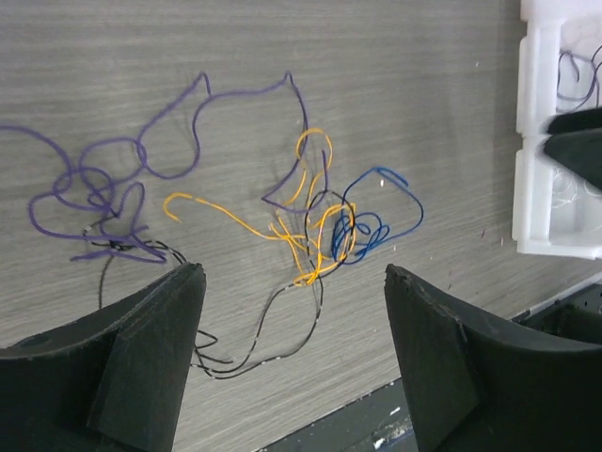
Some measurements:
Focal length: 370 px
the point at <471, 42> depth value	36.8 centimeters.
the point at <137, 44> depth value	23.2 centimeters.
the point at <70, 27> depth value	21.5 centimeters.
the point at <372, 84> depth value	31.7 centimeters.
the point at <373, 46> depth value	31.4 centimeters.
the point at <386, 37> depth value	31.9 centimeters.
